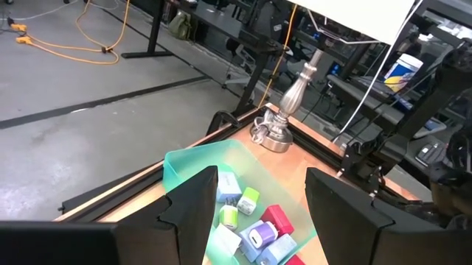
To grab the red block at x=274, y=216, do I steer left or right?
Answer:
right
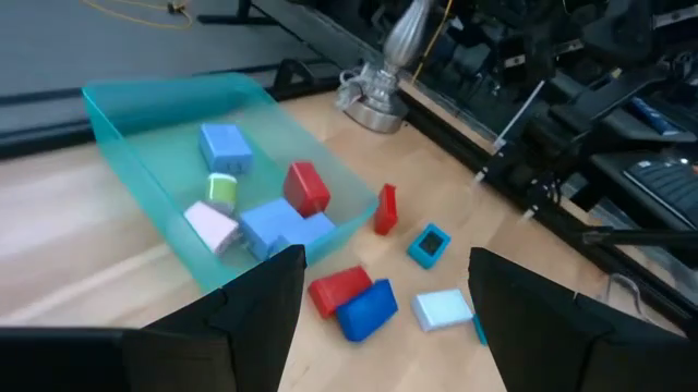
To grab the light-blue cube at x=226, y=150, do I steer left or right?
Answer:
left
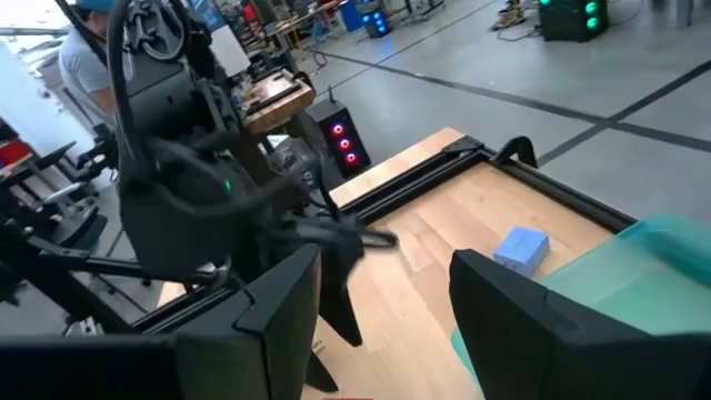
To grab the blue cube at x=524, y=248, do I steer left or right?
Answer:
right
